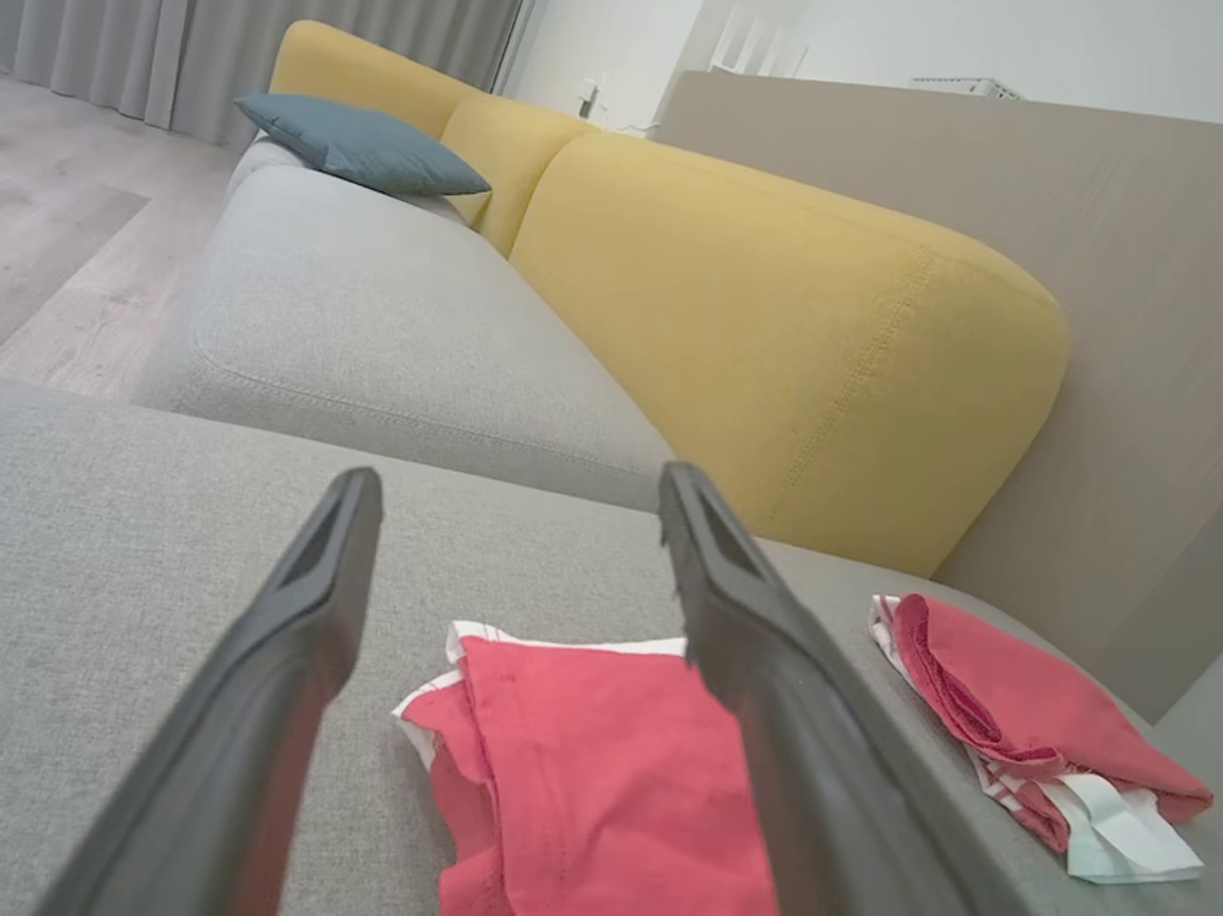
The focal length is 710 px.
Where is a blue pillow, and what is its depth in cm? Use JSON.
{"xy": [364, 146], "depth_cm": 162.1}
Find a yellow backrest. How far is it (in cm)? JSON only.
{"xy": [834, 346], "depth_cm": 71.8}
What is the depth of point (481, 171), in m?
2.04
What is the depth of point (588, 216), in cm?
133.6
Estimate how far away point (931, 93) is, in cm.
106.7
